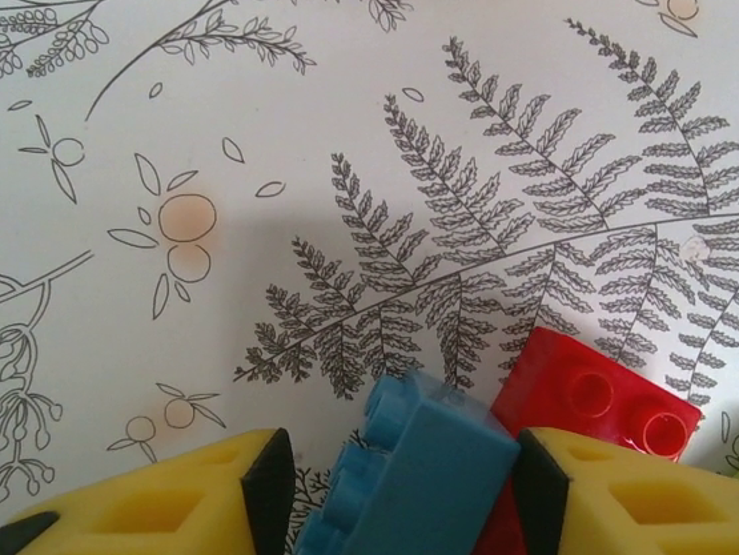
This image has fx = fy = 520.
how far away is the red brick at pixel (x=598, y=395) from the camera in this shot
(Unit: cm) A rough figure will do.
Roughly 10cm.

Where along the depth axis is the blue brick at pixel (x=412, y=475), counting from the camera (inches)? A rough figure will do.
The blue brick at pixel (x=412, y=475) sits about 4in away.

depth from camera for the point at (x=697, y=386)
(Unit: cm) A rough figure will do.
Around 12cm.

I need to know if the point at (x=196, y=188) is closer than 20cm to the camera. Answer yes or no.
yes

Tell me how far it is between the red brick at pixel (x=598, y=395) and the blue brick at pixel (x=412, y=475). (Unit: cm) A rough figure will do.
That's roughly 4cm.

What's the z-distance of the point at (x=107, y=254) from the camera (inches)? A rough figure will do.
Somewhere near 5in.

